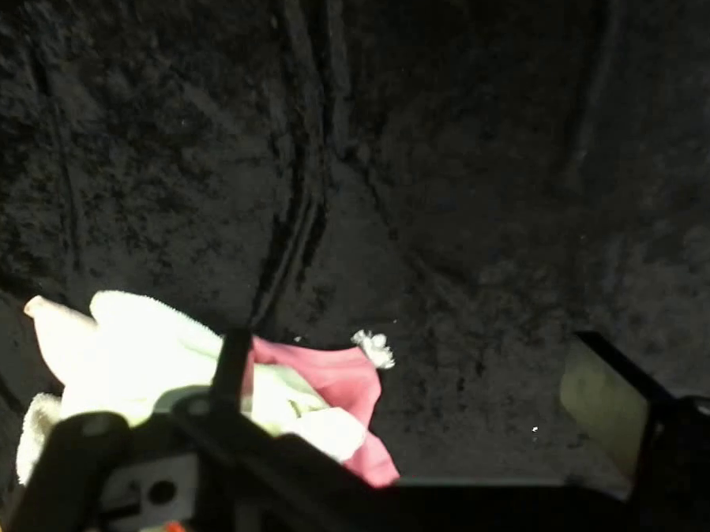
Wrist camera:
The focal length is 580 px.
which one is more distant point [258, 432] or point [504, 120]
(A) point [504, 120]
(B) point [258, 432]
A
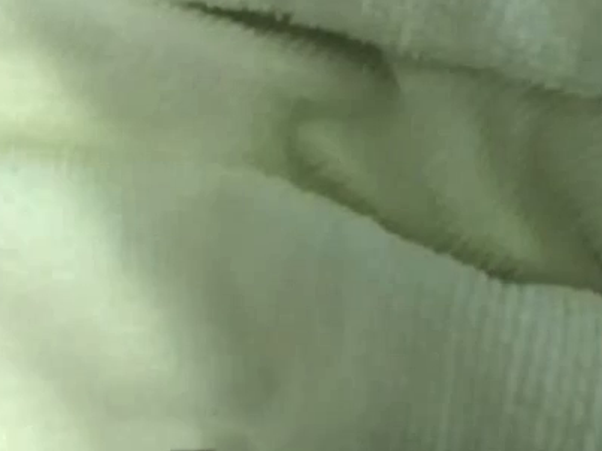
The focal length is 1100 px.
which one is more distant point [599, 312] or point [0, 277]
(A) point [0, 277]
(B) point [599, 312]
A
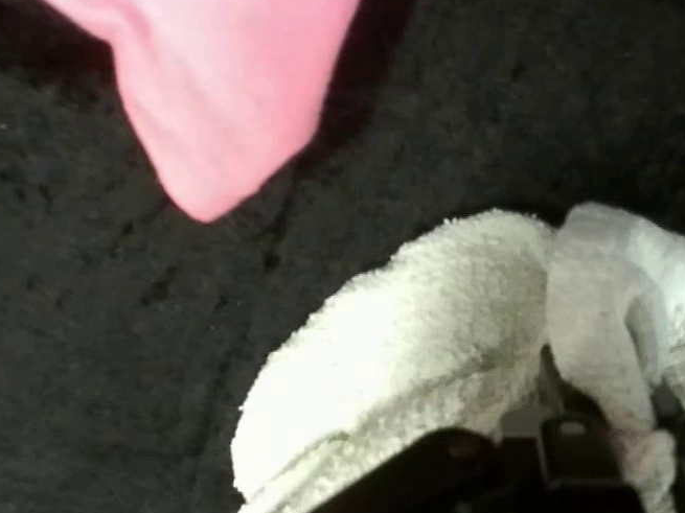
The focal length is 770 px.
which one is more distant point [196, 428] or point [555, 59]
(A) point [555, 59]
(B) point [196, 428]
B
